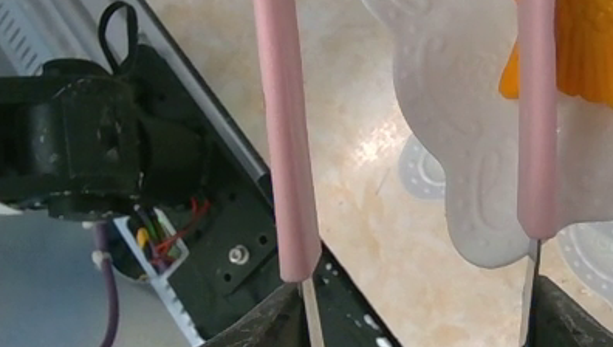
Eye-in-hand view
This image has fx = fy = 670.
pixel (431,101) camera range - 14 cm
viewer distance to pixel (581,264) - 34 cm
pixel (581,264)–pixel (102,175) distance - 27 cm
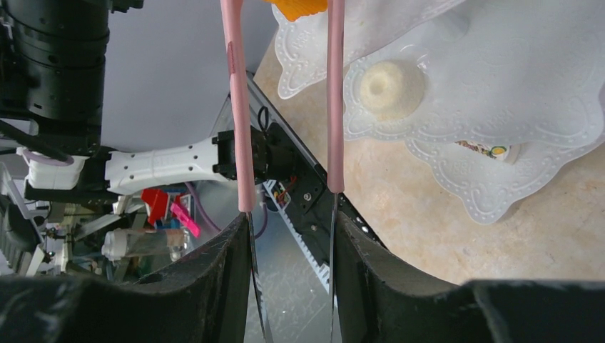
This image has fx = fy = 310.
pixel (106,74) camera range - 61 cm
viewer distance to pixel (183,259) - 9 cm
pixel (361,184)–pixel (496,62) distance - 27 cm
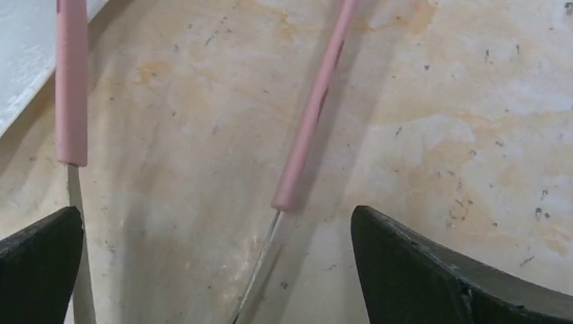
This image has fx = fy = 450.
pixel (245,284) camera range - 16 cm
viewer distance to pixel (160,71) - 19 cm
pixel (376,58)–pixel (513,269) distance - 9 cm
